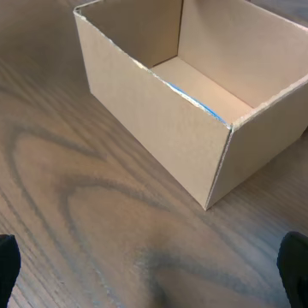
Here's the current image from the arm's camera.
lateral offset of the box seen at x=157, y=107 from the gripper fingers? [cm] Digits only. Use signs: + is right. +0.8
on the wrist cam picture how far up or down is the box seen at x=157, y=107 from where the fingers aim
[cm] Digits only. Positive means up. +1.4
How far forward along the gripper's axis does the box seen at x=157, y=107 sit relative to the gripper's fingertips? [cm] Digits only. 13.6
